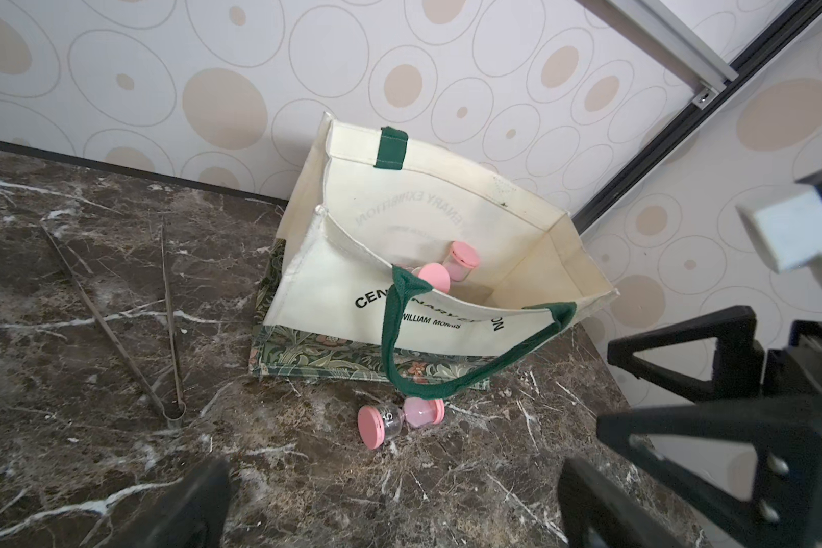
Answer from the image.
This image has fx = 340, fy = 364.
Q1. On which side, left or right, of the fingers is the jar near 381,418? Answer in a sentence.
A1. From the hand's current position, the jar near 381,418 is to the left.

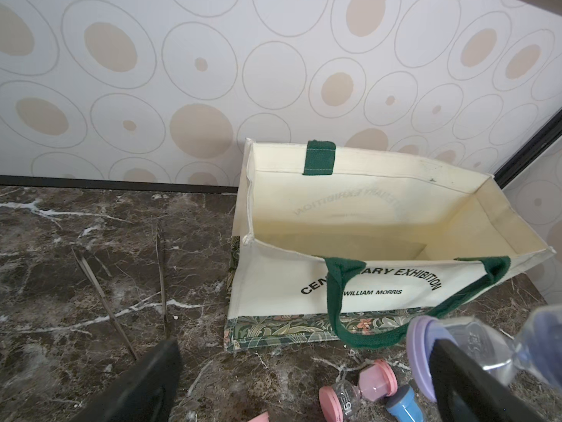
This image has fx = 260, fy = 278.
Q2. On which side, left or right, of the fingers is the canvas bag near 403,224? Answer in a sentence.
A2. From the hand's current position, the canvas bag near 403,224 is to the right.

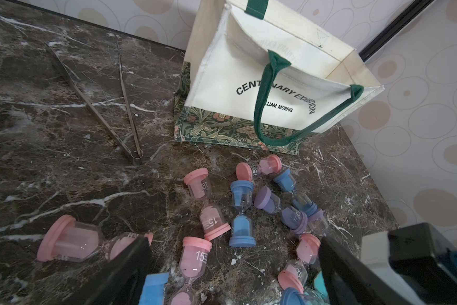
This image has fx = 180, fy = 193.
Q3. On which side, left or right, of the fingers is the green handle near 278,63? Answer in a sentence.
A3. From the hand's current position, the green handle near 278,63 is to the right.

